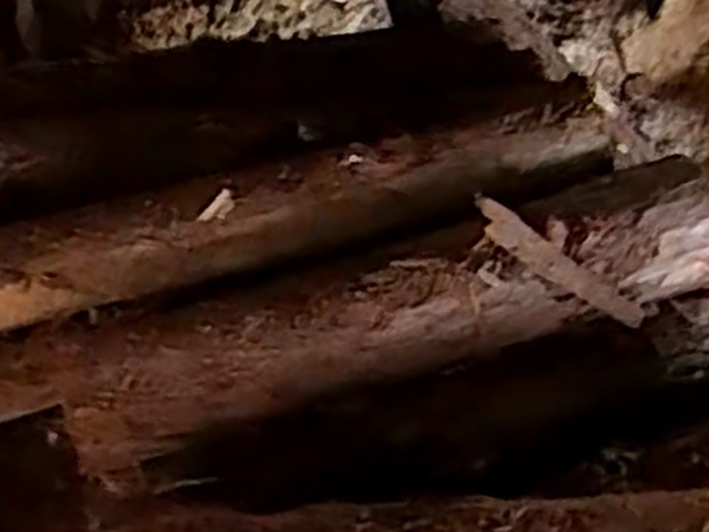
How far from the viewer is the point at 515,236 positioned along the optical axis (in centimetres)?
64.9

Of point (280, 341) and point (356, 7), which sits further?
point (356, 7)

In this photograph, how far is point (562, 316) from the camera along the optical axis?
0.663m

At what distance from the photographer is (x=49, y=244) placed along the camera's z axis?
693mm

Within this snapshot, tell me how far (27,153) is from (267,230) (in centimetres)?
20.7

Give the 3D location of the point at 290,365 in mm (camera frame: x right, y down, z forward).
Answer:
(-41, 64, 632)

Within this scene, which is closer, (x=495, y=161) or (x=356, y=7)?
(x=495, y=161)

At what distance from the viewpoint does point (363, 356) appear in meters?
0.650

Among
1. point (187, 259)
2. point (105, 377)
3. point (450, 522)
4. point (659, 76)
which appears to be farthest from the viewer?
point (659, 76)

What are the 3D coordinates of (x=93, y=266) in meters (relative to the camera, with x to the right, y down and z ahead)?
(-0.185, 0.000, 0.695)

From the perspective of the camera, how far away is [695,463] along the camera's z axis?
643mm

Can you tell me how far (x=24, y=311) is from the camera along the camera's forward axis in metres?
0.702

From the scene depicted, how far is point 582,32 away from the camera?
125.1 centimetres

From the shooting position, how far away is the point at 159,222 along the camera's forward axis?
0.689 metres

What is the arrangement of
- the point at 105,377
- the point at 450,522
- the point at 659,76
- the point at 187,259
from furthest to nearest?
the point at 659,76 → the point at 187,259 → the point at 105,377 → the point at 450,522

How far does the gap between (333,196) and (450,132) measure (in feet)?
0.318

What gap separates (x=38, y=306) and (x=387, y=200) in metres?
0.261

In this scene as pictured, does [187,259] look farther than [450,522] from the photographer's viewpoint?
Yes

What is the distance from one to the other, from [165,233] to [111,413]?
0.133 meters

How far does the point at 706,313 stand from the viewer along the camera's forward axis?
2.264 feet

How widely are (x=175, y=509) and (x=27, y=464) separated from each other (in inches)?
21.90

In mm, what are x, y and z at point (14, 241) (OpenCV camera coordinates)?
(-243, -17, 700)

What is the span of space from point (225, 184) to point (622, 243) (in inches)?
10.91
